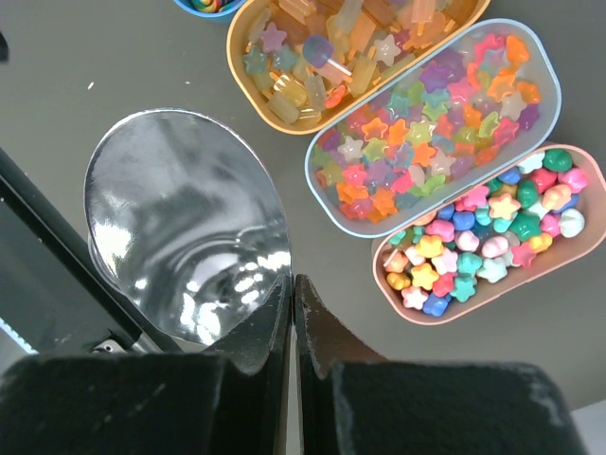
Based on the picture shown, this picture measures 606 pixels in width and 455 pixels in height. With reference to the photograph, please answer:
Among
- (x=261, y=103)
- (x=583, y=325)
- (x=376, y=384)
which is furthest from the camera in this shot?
(x=583, y=325)

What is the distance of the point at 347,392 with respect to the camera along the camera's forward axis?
32 millimetres

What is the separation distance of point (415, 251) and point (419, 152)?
0.087 m

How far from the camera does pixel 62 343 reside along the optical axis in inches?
17.06

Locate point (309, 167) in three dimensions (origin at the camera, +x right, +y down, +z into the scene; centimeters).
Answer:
(0.5, -5.1, 29.9)

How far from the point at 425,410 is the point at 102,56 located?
380mm

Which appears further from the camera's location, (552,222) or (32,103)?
(32,103)

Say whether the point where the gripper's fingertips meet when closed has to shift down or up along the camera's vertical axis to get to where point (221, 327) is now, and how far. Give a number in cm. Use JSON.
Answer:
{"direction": "down", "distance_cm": 2.0}

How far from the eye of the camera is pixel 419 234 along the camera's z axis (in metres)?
0.328

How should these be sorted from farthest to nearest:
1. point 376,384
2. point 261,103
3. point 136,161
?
point 261,103 → point 136,161 → point 376,384

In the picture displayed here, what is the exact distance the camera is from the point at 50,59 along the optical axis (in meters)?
0.323

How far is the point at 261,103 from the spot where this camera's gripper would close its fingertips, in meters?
0.192

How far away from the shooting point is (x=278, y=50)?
11.35 inches

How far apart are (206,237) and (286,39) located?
0.205m

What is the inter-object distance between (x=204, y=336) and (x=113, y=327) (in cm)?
32.8

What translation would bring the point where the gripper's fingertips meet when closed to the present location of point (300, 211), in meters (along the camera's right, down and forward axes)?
(0.002, -0.038, 0.204)

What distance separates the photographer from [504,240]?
1.054 feet

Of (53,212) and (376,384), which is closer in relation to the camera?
(376,384)

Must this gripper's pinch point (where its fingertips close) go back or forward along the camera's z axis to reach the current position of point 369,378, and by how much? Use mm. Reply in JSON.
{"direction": "back", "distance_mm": 116}

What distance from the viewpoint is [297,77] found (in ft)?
0.972

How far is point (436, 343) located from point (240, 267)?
0.308 metres

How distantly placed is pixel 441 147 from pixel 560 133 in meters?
0.102

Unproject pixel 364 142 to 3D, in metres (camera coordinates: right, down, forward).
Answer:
(0.051, -0.073, 0.308)

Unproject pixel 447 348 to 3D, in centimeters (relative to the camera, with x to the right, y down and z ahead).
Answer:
(15.4, 12.5, 39.3)

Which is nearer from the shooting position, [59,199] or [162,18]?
[162,18]

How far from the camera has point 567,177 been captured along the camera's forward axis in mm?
297

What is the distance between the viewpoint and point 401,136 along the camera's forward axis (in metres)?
0.303
